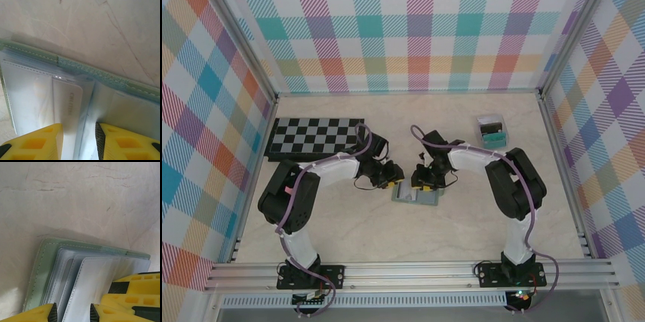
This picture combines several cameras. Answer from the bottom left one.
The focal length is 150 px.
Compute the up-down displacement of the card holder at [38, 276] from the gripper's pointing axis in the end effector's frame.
Up 0.5 inches.
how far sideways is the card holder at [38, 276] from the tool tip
Left 0.9 inches.
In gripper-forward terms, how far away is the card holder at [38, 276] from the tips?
0.7 inches.
